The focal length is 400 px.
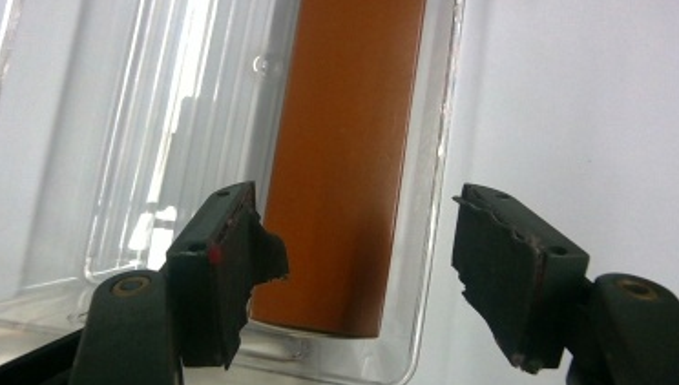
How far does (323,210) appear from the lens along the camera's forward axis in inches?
5.84

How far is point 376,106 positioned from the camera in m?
0.154

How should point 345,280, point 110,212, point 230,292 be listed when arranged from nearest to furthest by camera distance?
point 230,292, point 345,280, point 110,212

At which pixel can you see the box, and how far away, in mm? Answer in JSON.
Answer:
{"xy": [345, 146], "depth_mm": 152}

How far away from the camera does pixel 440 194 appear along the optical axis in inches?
8.23

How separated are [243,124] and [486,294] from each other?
158 millimetres

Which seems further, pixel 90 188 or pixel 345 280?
pixel 90 188

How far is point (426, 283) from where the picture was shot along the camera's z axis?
0.672ft

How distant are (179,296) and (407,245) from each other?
0.149m

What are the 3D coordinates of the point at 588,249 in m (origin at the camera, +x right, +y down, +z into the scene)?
(0.129, 0.029, 0.210)

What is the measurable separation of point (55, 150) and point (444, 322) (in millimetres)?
224

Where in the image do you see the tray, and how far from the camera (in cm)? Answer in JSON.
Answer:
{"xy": [33, 146], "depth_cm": 20.4}

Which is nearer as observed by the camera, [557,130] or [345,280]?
[345,280]

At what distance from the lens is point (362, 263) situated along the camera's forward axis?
14.6 cm

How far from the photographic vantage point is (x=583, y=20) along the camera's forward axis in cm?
22.2

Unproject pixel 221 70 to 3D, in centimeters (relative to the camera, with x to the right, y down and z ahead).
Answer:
(-6.4, -6.6, 21.2)

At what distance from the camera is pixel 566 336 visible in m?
0.074

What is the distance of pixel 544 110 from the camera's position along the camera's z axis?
21.6cm

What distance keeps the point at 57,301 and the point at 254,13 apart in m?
0.185
